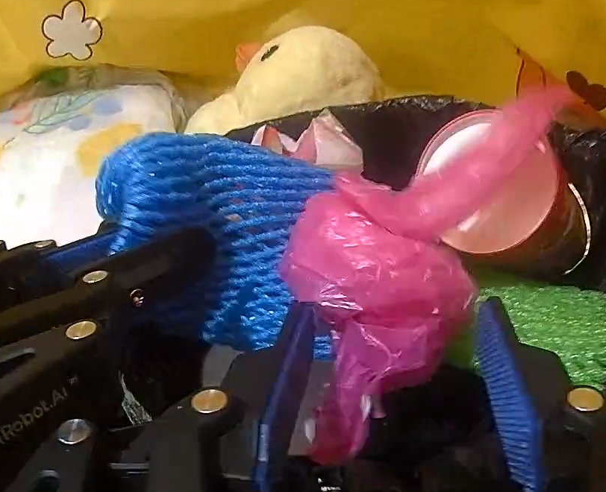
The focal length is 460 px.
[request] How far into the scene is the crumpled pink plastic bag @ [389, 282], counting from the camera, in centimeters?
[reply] approximately 11.7 cm
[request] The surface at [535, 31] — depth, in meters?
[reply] approximately 0.280 m
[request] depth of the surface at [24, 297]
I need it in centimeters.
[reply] approximately 13.1 cm
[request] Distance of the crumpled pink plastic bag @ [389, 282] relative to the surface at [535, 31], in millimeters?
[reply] approximately 273 mm
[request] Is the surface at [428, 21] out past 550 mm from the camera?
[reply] no
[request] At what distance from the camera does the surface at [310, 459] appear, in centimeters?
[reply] approximately 10.1 cm
